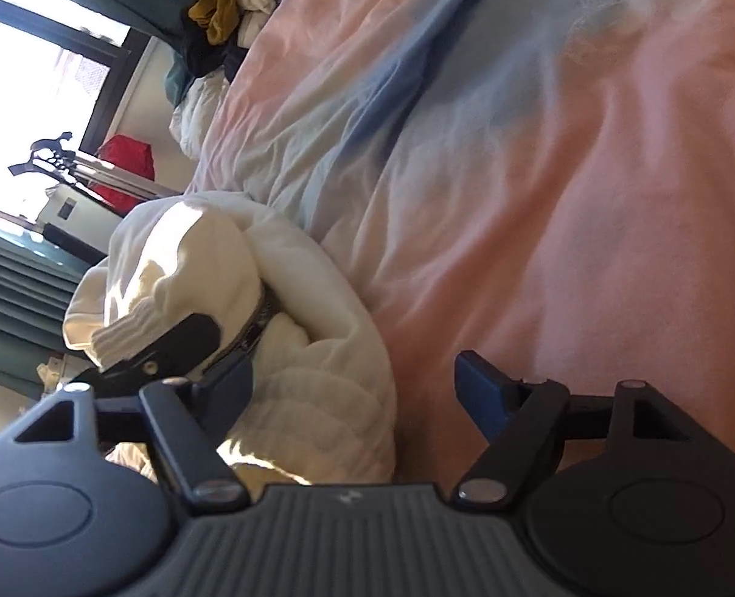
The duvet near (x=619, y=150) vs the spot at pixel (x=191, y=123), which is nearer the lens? The duvet near (x=619, y=150)
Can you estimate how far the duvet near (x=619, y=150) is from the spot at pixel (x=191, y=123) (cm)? About 118.3 cm
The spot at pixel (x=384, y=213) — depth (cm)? About 24.6 cm
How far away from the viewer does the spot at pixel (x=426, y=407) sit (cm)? About 18.7 cm
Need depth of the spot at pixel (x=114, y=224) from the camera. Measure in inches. About 43.7 in
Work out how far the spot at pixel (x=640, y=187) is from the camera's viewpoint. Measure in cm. About 13.0 cm
